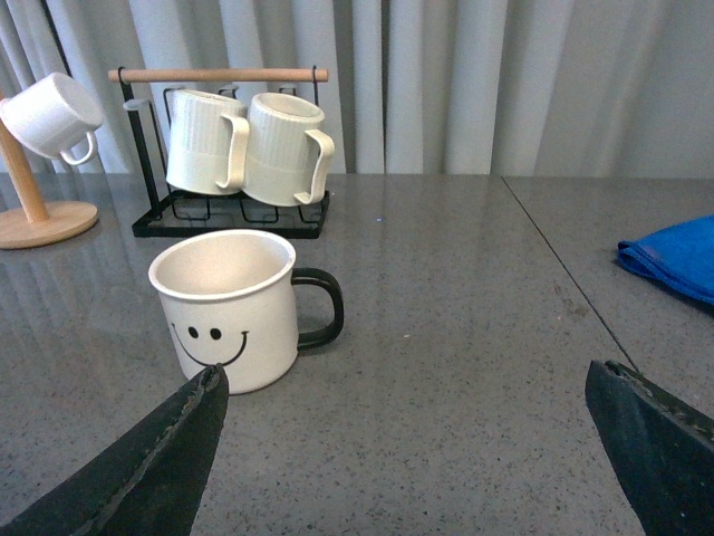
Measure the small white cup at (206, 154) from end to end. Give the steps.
Physical size ≈ 10.4 cm
Edge pixels: (203, 194), (212, 94)
Apparent size = sqrt((212 - 203)^2 + (194 - 94)^2) = 100 px
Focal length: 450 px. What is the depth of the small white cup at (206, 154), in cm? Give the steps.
Depth = focal length * physical size / apparent size = 450 * 10.4 / 100 = 46.8 cm
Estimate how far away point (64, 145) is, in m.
0.502
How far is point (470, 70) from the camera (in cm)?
66.6
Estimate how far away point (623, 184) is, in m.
0.696
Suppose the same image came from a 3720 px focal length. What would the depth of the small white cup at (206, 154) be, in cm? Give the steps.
Depth = focal length * physical size / apparent size = 3720 * 10.4 / 100 = 386.9 cm
